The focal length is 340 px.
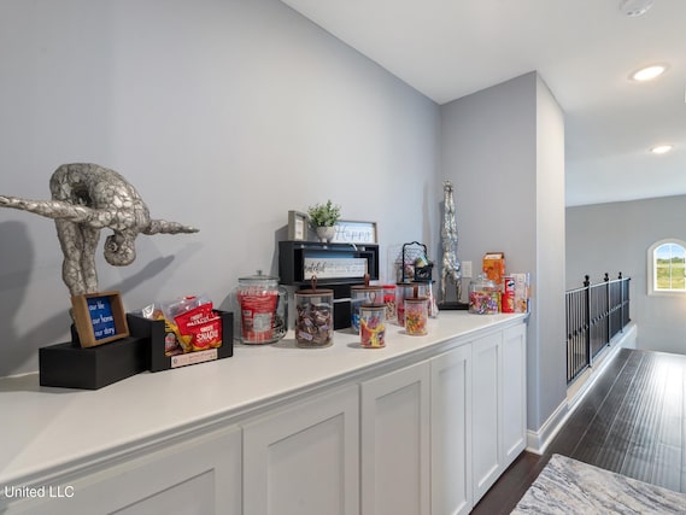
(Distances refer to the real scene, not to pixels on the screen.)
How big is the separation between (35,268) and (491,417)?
195 cm

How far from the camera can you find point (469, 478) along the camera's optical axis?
5.12 feet

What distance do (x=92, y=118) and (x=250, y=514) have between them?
1215mm

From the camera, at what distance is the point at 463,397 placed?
151cm

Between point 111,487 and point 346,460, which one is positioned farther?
point 346,460

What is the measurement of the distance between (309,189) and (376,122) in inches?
28.7

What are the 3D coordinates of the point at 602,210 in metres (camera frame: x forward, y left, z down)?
(7.23, -5.60, -1.01)

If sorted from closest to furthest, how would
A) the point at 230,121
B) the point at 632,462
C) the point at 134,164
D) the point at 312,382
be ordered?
the point at 312,382
the point at 134,164
the point at 230,121
the point at 632,462

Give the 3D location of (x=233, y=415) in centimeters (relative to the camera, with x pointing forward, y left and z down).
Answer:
(76, 24, 35)

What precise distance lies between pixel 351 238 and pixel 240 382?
3.59ft

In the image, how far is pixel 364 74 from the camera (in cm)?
204

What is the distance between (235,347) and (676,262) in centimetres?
854

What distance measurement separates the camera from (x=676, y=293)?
638 cm

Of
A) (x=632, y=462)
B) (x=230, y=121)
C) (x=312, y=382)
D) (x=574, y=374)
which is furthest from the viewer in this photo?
(x=574, y=374)

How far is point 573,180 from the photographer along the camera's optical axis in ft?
16.6

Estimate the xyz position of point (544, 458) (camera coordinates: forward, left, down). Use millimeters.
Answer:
(2060, -1232, 1229)

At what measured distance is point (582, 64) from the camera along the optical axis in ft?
6.83

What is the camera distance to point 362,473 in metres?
1.05

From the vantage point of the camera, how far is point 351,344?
1341mm

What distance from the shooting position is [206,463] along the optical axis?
0.73 meters

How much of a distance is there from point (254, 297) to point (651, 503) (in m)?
2.16

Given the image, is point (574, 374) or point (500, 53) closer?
point (500, 53)

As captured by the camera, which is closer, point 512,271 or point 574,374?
point 512,271
